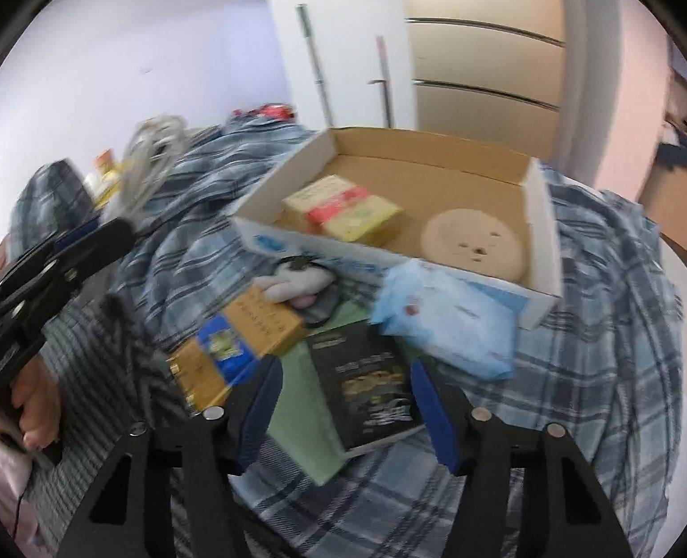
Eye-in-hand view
Of the spot at pixel (375, 212) and the spot at pixel (389, 164), the lower depth value goes to the spot at pixel (375, 212).
The 3D distance between the spot at pixel (405, 331) and the spot at pixel (375, 212) comes to 109 mm.
In this image, the depth of the spot at pixel (405, 331) is roughly 125 mm.
Comparing the spot at pixel (500, 229) and the spot at pixel (288, 117), the smaller distance from the camera belongs to the spot at pixel (500, 229).
The spot at pixel (527, 405) sits 119 mm from the camera.
The scene depth at the spot at pixel (243, 123) is 401 mm.
